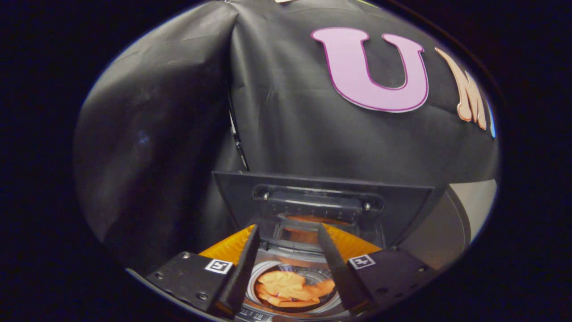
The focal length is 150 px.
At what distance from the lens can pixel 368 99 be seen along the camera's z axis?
0.280 m

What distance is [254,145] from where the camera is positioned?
391 millimetres

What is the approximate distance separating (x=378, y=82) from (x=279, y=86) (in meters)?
0.254

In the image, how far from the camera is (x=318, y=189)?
0.574 ft

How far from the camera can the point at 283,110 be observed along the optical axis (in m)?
0.363

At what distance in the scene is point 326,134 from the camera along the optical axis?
1.221 ft

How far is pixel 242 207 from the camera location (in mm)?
239

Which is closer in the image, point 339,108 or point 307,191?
point 307,191

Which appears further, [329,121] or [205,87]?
[329,121]

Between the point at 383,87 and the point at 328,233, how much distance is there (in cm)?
36.8

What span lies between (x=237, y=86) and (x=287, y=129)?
195mm

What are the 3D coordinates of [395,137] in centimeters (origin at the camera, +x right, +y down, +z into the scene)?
(27.6, -8.6, 30.2)

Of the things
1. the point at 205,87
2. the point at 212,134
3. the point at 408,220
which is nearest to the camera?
the point at 408,220

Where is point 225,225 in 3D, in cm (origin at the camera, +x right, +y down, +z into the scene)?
(-19.7, 20.8, 39.0)

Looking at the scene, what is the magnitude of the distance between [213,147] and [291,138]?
211 mm

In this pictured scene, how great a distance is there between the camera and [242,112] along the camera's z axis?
34.7 centimetres

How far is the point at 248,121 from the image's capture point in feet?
1.175
